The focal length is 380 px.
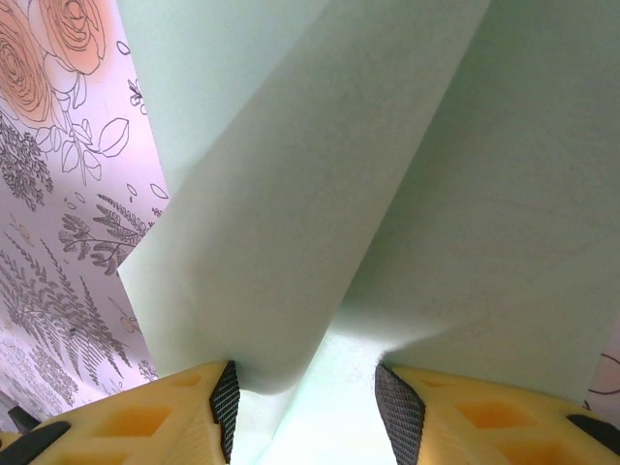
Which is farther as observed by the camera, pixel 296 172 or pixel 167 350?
pixel 167 350

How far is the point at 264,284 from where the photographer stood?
0.284ft

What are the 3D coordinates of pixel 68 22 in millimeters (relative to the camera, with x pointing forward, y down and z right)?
(97, -54, -64)

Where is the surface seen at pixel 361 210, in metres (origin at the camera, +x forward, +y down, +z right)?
(0.073, -0.004, 0.009)

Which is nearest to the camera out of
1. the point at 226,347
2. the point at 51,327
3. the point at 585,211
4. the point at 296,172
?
the point at 585,211

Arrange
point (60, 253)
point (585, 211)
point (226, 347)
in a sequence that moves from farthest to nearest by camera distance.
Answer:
point (60, 253) → point (226, 347) → point (585, 211)

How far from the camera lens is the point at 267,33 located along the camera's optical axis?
0.068m

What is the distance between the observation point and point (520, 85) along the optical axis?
0.052 m

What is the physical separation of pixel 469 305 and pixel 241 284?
0.160 feet

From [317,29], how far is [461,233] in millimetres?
42

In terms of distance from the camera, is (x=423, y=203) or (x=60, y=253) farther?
(x=60, y=253)

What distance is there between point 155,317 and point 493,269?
3.26 inches

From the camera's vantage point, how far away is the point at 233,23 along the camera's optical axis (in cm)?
7.1

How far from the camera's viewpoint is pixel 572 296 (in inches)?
2.37

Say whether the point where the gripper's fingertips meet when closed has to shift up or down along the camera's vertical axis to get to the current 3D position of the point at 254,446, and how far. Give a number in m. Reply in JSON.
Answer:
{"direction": "down", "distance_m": 0.037}

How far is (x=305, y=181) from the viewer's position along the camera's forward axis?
0.245 feet

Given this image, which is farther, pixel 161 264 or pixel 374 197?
pixel 161 264

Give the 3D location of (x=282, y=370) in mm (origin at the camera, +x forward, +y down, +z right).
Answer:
(96, 35, -8)

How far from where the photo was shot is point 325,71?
6.4 centimetres

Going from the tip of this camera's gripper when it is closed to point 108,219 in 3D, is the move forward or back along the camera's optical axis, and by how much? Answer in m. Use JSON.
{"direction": "forward", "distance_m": 0.036}

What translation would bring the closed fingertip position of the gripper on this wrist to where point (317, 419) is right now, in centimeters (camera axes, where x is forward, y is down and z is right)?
(2.0, 2.1, 0.0)

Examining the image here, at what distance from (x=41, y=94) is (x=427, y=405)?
0.461 ft

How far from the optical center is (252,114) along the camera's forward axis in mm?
75

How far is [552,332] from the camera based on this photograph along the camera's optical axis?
0.211ft

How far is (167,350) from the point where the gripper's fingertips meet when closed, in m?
0.042

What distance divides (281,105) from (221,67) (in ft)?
0.056

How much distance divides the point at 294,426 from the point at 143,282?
0.067m
